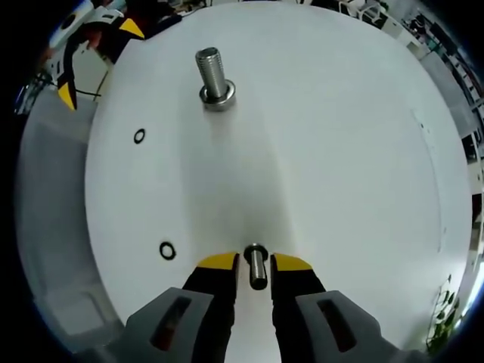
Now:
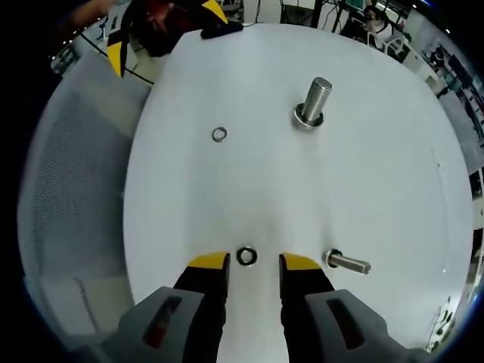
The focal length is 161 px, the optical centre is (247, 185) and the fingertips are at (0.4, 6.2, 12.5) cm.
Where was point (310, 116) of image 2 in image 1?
[218, 93]
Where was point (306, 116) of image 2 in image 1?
[213, 93]
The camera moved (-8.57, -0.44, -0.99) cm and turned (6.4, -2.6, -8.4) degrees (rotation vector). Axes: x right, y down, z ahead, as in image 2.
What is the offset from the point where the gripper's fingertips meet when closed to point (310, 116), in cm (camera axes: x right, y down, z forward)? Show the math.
Match in image 1: (218, 93)
Lens distortion: too large to triangulate
Depth ≈ 14.8 cm
Right of the camera ≈ 6.5 cm
Down from the camera ≈ -7.2 cm
Offset = (right, down, depth) − fingertips = (6.5, -7.2, 14.8) − (0.4, 6.2, 12.5) = (6.1, -13.4, 2.3) cm
Would the fingertips close on that exact spot? no
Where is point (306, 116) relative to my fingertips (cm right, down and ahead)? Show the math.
Match in image 1: (213, 93)
Lens distortion: too large to triangulate
Depth ≈ 15.1 cm
Right of the camera ≈ 6.2 cm
Down from the camera ≈ -7.4 cm
Offset = (right, down, depth) − fingertips = (6.2, -7.4, 15.1) − (0.4, 6.2, 12.5) = (5.8, -13.6, 2.6) cm
Would the fingertips close on that exact spot? no
